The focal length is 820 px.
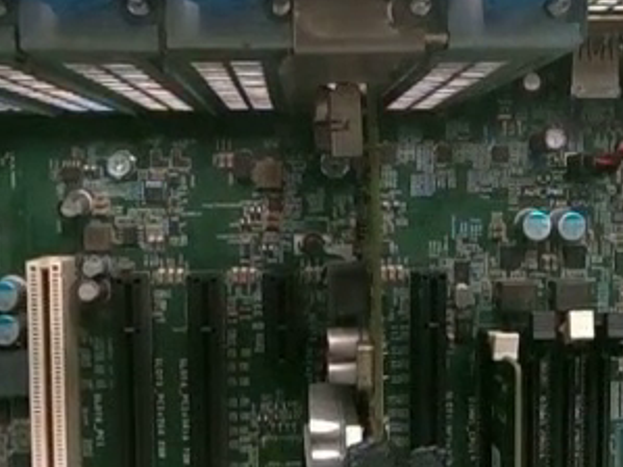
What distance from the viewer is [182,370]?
23.1 cm

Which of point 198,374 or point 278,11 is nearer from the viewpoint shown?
point 278,11

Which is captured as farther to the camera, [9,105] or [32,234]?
[32,234]

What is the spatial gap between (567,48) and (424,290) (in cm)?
11.1

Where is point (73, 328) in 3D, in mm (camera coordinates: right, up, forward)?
(-64, -26, 225)

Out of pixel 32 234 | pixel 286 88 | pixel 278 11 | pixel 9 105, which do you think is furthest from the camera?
pixel 32 234

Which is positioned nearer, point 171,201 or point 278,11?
point 278,11

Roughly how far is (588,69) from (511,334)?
7.3 centimetres

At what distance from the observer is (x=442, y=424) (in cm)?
22.8

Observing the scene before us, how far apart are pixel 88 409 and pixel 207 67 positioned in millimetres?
128

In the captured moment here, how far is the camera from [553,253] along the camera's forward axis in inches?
9.08

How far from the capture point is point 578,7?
120 mm

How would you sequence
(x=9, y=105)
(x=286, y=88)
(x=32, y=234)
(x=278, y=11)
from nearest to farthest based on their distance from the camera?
(x=278, y=11), (x=286, y=88), (x=9, y=105), (x=32, y=234)

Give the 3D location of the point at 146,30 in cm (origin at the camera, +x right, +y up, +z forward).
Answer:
(-2.4, 2.9, 11.9)

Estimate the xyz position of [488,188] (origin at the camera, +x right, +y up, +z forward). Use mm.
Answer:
(50, 13, 230)

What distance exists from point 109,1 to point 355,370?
0.090 metres

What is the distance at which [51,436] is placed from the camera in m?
0.222

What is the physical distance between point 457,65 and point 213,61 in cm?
4.0

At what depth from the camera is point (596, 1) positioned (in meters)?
0.183

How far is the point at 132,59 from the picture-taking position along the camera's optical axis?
128 millimetres

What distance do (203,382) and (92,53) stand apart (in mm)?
128

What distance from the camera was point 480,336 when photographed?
0.231 m

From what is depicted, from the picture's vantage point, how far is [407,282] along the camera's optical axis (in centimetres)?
23.1
